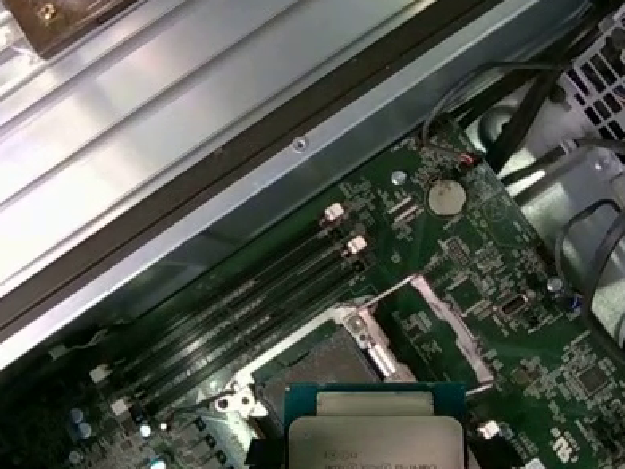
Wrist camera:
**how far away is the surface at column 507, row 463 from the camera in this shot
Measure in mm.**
Approx. 136 mm.

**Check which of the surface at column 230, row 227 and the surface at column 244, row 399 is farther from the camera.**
The surface at column 244, row 399.

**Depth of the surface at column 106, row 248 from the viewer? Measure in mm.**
Approx. 197 mm.

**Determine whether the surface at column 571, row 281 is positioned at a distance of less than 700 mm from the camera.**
Yes.

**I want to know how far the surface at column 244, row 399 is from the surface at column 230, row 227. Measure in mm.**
Approx. 104 mm.

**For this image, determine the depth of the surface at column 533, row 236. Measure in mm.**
Approx. 335 mm.

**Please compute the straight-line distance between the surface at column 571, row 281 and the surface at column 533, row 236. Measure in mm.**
Approx. 33 mm.

